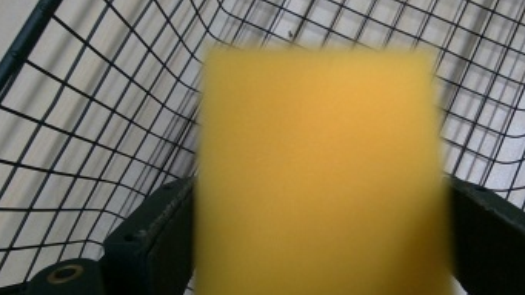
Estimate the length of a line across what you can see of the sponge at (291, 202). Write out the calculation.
Real size ≈ 6.2 cm
Edge pixels: (196, 202), (445, 202)
Size in the image = 445 − 196 = 249 px
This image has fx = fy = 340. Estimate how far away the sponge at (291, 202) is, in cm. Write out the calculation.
Distance = focal length × real size ÷ size in the image = 340 × 6.2 ÷ 249 = 8.5 cm
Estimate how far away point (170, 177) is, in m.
0.148
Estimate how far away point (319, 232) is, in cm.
8.1
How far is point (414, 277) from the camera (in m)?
0.080
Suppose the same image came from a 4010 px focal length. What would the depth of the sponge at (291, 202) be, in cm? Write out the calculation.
Distance = focal length × real size ÷ size in the image = 4010 × 6.2 ÷ 249 = 99.8 cm
